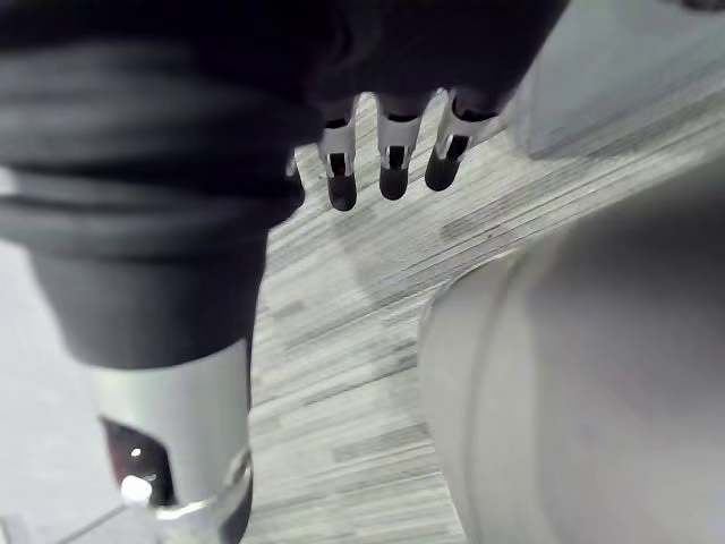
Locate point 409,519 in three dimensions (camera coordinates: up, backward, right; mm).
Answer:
(-477, -691, 115)

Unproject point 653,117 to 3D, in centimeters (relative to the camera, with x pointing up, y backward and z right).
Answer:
(26.4, -53.5, 47.5)

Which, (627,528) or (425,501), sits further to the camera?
(425,501)

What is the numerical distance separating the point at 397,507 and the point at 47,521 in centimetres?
78.0

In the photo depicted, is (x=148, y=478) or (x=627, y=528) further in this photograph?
(x=627, y=528)

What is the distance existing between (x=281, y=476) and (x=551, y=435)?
32.00 inches

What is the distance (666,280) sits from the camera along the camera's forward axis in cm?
15.3

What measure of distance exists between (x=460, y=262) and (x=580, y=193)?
8.82 inches

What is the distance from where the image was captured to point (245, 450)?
0.07 metres

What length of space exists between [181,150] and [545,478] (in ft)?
0.65

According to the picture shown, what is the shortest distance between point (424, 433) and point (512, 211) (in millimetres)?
458

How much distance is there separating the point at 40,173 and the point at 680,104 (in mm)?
772

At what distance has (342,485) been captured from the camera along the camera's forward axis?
755 millimetres

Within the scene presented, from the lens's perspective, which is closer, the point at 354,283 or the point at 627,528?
the point at 627,528

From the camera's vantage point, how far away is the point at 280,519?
2.702ft

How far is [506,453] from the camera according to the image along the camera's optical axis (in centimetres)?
17.8

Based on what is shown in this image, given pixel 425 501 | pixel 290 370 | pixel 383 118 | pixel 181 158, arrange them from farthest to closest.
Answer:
pixel 290 370
pixel 425 501
pixel 383 118
pixel 181 158

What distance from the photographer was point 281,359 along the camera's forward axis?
32.52 inches

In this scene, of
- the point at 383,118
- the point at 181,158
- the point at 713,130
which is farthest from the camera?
the point at 713,130

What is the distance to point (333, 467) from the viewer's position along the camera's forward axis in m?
0.77

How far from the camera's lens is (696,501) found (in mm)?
121

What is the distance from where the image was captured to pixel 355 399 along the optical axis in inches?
29.29

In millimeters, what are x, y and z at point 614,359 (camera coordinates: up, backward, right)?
(-34, -152, 116)
